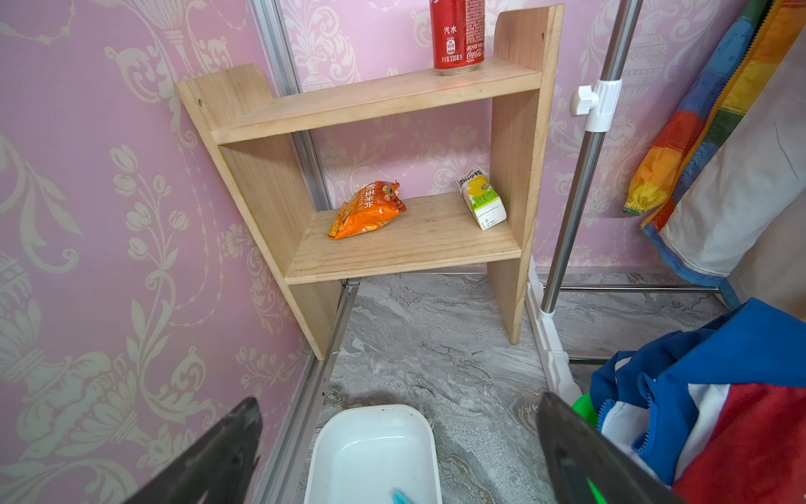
By how much, and which way, is the orange snack bag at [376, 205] off to the side of the gripper? (in centimetres) Answer in a sentence.
The arm's lateral step to align the jaws with the orange snack bag is 4 cm left.
Distance from the jaw tips to the orange snack bag along the approach axis? (in centimetres) Answer in a sentence.
The approach depth from the fingertips to the orange snack bag is about 39 cm.
